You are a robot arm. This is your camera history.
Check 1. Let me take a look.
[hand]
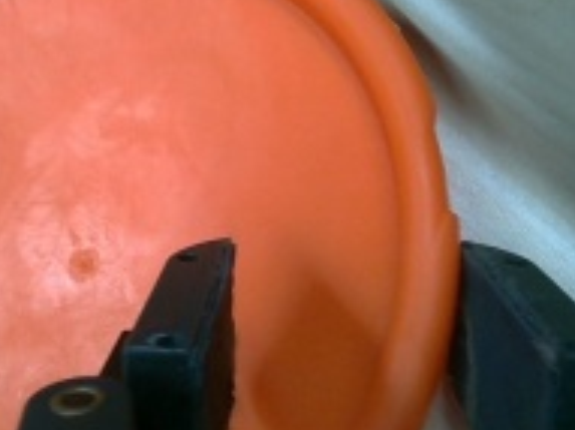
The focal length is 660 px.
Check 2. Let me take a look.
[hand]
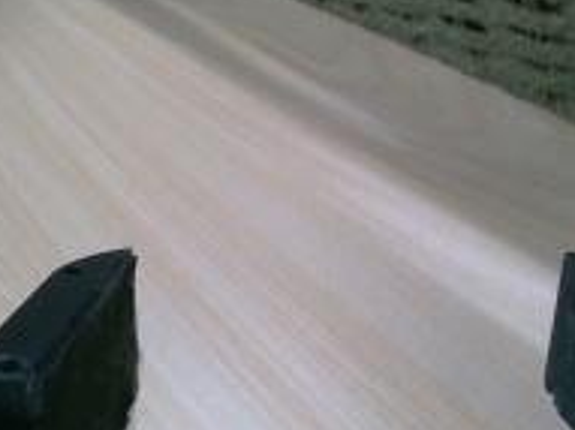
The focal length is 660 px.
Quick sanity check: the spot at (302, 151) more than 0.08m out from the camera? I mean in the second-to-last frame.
Yes.

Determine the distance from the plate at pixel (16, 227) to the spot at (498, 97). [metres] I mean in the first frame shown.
~0.100m

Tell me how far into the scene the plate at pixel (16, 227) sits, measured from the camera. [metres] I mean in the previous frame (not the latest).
About 0.135m from the camera.

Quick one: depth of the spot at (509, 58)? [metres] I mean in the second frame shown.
I'd say 0.193m.

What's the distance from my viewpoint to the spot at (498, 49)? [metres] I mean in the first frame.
I'd estimate 0.129m.

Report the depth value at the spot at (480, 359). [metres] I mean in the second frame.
It's 0.176m away.

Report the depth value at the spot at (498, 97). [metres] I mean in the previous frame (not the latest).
0.127m, roughly.

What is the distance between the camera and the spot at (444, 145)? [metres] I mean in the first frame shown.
Approximately 0.127m.

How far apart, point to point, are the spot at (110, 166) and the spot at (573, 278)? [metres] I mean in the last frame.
That's roughly 0.224m.

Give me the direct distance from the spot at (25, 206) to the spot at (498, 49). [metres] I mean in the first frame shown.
roughly 0.100m

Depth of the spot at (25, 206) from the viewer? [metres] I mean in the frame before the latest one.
Depth: 0.136m.

